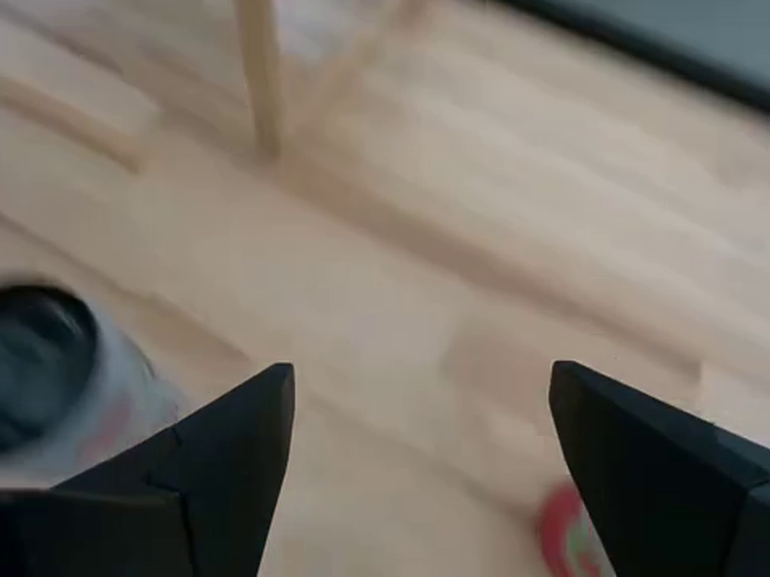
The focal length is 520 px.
Relative to the camera, the white can near column 32, row 391 sits at a depth of 14.5 centimetres.
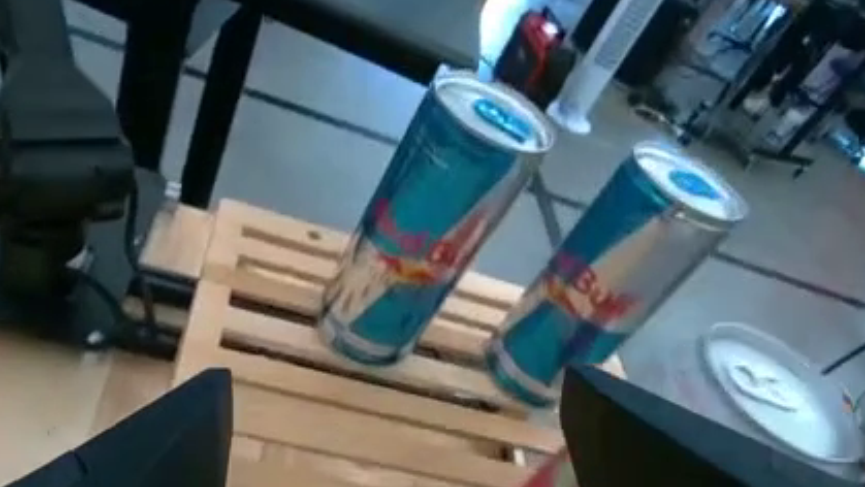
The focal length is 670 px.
Relative to the camera, the blue can near column 477, row 139 sits at a depth of 24.2 centimetres.
